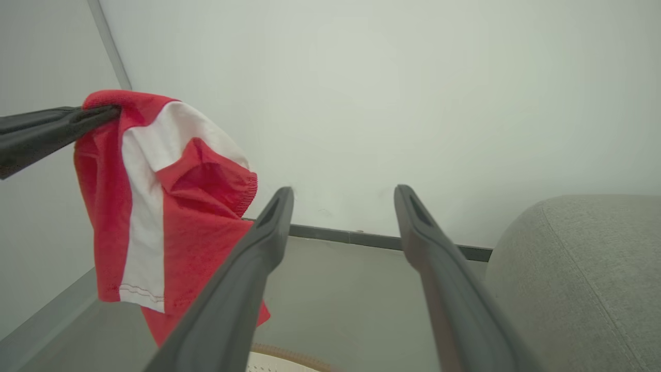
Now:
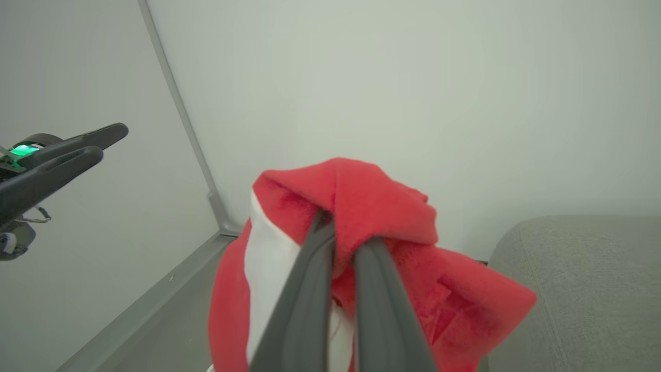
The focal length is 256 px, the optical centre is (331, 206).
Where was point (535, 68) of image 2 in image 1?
[559, 20]
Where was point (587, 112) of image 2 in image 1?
[608, 78]
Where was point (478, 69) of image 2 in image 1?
[493, 16]
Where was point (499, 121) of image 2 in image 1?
[510, 83]
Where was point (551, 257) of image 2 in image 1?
[597, 243]
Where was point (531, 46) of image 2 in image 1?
out of view
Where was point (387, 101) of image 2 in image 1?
[379, 52]
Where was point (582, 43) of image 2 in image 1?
out of view
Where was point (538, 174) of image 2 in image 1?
[544, 150]
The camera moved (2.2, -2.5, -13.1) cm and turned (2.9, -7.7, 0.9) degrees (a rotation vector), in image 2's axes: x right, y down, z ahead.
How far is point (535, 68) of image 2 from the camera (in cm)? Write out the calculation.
Match in image 1: (559, 20)
Lens distortion: too large to triangulate
Estimated depth ≈ 50.3 cm
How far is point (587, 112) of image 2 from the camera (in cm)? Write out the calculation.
Match in image 1: (608, 78)
Lens distortion: too large to triangulate
Estimated depth ≈ 50.3 cm
